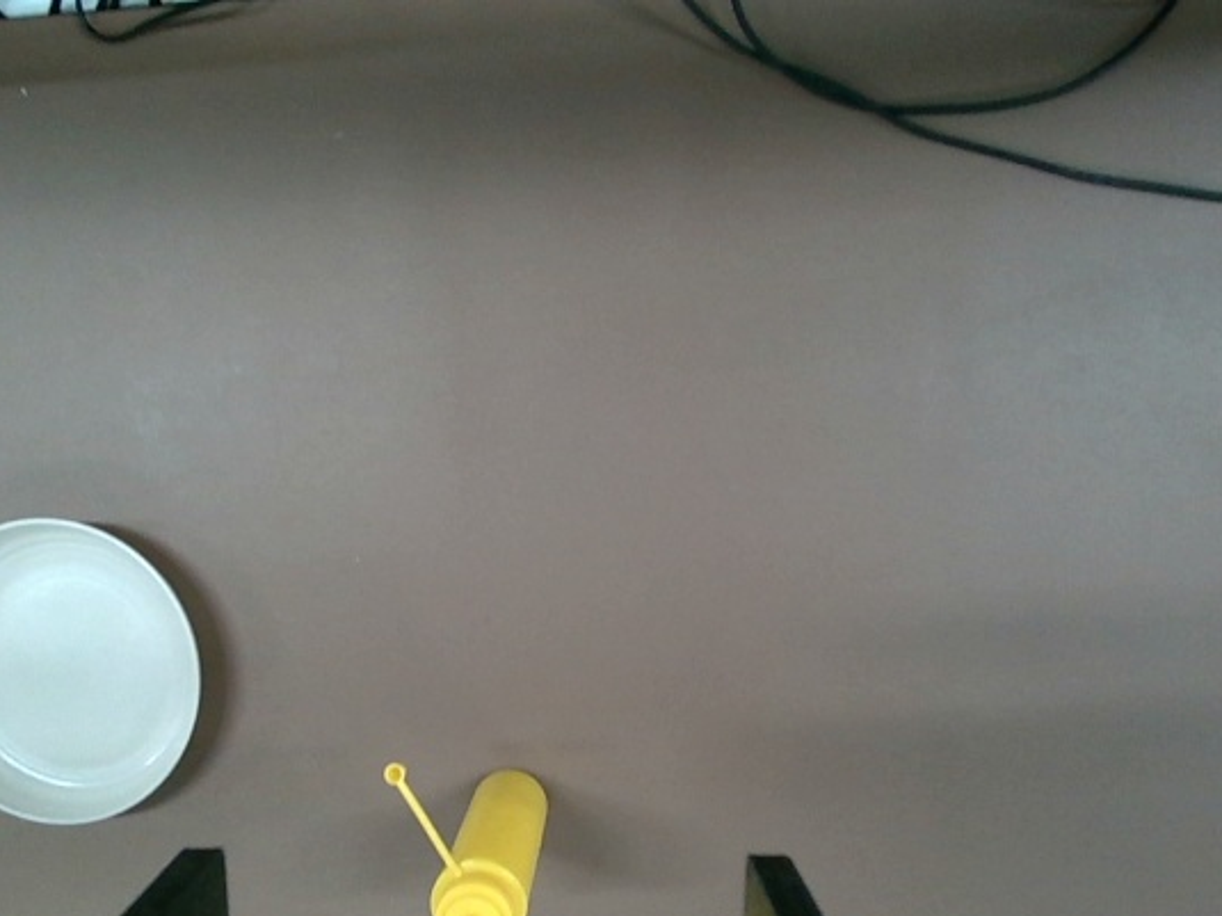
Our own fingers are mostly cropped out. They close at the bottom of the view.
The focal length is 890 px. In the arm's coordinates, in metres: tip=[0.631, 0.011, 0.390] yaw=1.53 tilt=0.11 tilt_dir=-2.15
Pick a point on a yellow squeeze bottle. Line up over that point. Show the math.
Yellow squeeze bottle: pixel (483, 889)
Where the gripper would land: (588, 611)
Offset right in the image ≈ -0.043 m
Offset up in the image ≈ -0.114 m
Image right, in the arm's axes = (cos(yaw), sin(yaw)) = (cos(1.53), sin(1.53)) = (0.041, 0.999)
Image up, in the arm's axes = (-sin(yaw), cos(yaw)) = (-0.999, 0.041)
Move = offset right * image right + offset up * image up = -0.043 * (0.041, 0.999) + (-0.114) * (-0.999, 0.041) = (0.112, -0.048) m
Goal = tip + move = (0.631, 0.011) + (0.112, -0.048) = (0.743, -0.037) m
Distance to move = sqrt(0.112^2 + (-0.048)^2) = 0.122 m
Lined up before moving (within 0.02 m)? 0.122 >= 0.02, so no
